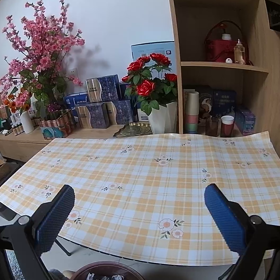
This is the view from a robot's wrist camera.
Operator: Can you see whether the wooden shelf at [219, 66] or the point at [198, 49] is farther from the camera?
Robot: point at [198, 49]
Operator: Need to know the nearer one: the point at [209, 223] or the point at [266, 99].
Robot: point at [209, 223]
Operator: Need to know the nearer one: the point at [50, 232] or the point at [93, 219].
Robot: point at [50, 232]
